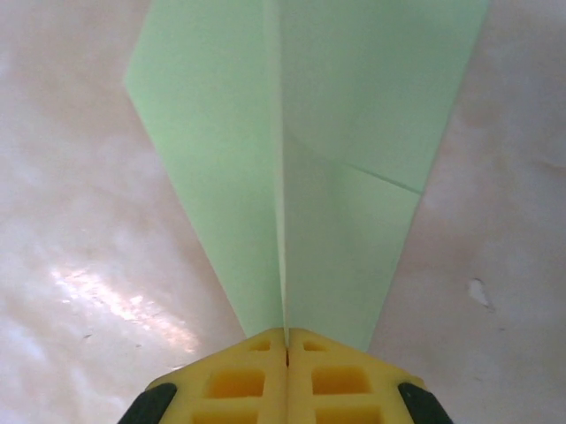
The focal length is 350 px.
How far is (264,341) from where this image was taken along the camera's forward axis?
3.25 inches

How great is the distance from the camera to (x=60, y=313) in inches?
4.29

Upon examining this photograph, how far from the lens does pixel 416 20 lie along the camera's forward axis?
0.344ft

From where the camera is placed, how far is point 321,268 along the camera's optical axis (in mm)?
107

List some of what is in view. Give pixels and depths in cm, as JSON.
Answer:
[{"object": "paper plane", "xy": [345, 132], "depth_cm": 10.6}]

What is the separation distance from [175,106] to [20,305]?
80 millimetres

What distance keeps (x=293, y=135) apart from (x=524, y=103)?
73 millimetres

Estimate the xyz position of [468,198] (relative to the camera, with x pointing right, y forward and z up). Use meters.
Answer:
(0.058, 0.108, 0.005)

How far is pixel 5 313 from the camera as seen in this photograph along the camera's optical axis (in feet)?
0.358

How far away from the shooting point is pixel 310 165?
0.350 feet

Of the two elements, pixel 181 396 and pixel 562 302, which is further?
pixel 562 302

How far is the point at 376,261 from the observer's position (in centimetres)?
10.7

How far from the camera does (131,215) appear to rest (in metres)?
0.108

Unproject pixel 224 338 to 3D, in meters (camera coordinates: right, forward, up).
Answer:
(-0.019, 0.109, -0.039)

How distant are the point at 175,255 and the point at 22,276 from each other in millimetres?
49

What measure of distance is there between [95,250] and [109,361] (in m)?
0.036
